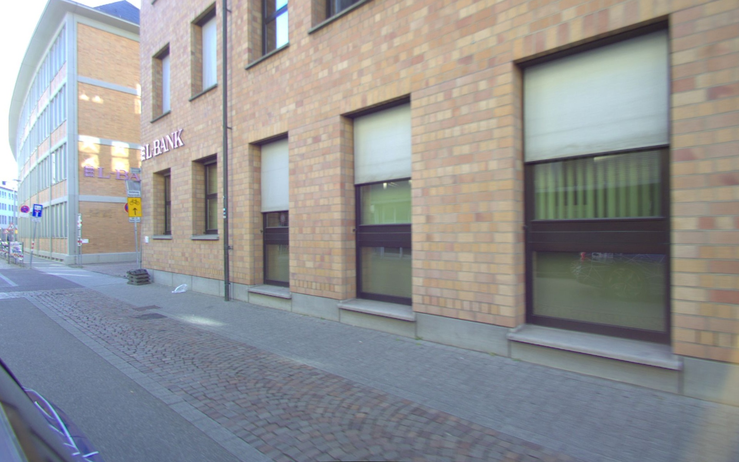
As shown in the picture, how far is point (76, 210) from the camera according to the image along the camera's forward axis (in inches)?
830

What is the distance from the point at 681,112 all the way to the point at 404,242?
3679mm

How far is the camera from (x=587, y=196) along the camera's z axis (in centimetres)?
440

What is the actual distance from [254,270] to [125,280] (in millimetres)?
8282

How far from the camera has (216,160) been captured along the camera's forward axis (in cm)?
1037

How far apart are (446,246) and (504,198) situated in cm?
98

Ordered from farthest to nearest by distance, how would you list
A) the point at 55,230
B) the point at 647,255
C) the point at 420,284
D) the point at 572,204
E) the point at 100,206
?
the point at 55,230, the point at 100,206, the point at 420,284, the point at 572,204, the point at 647,255

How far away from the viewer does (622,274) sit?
4.31 m

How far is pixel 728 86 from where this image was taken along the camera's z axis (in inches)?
131

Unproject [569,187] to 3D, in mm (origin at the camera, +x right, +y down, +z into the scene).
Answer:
(2436, -483, 4543)

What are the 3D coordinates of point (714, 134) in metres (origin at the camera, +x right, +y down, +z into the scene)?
(3.10, -0.82, 3.40)

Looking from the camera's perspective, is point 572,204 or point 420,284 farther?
point 420,284

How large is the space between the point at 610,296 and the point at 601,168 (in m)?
1.41

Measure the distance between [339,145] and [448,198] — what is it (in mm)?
2389

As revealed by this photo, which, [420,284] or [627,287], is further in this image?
[420,284]

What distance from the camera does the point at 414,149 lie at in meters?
5.57

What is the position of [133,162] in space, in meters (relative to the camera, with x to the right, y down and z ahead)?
(-13.98, -3.99, 23.31)

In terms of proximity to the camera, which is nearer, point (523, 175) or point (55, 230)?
point (523, 175)

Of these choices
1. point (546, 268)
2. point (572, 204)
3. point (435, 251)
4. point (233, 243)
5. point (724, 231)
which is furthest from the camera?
point (233, 243)

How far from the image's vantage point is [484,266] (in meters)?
4.82

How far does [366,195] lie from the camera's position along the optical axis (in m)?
6.95

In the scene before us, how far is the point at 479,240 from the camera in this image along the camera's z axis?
4867mm

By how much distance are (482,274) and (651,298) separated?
176 centimetres
